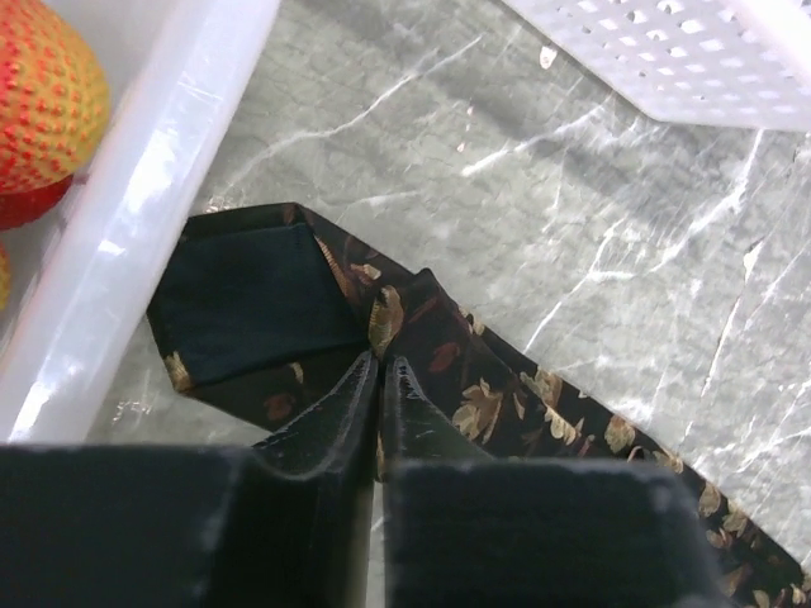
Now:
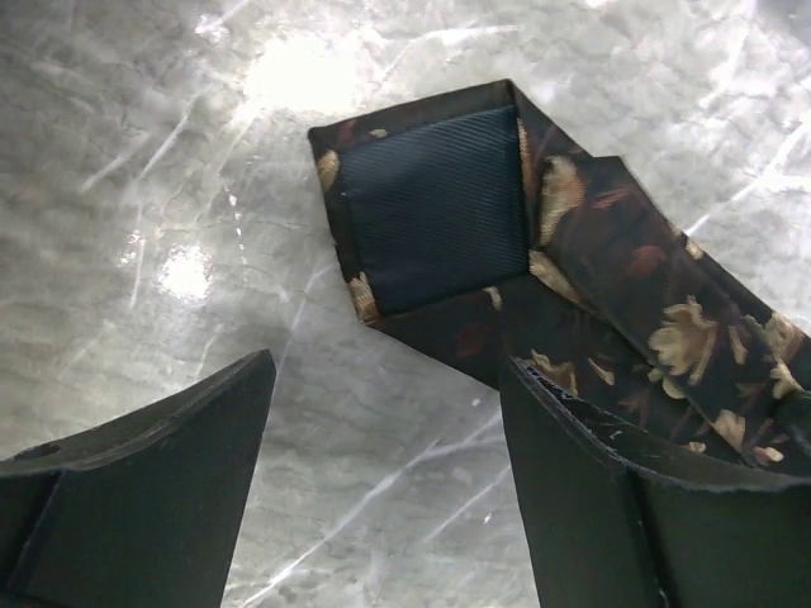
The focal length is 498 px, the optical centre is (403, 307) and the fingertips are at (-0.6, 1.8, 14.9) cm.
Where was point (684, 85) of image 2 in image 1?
[530, 220]
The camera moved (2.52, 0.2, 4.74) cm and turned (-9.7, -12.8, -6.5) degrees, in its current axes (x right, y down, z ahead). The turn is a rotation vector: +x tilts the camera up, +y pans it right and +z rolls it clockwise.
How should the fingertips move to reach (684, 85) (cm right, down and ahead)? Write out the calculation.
In image 1: (530, 220)
Lens distortion: small
With the camera's turn undone = (530, 220) rotated by (9.7, 12.8, 6.5) degrees = (683, 141)
Disparity in y = 141 - 85 = 56 px
Pixels from centre = 141 - 307 = -166 px
Depth = (focal length × move down - pixels from centre × move ahead) / disparity = (498 × 0.2 - (-166) × 4.74) / 56 = (99.6 - (-786.84)) / 56 = 886.44 / 56 = 15.8 cm
Right of the camera ≈ 9.1 cm
Down from the camera ≈ -7.1 cm
Offset = (right, down, depth) - fingertips = (9.1, -7.1, 15.8) - (-0.6, 1.8, 14.9) = (9.7, -8.9, 0.9) cm
Between the fingers? no
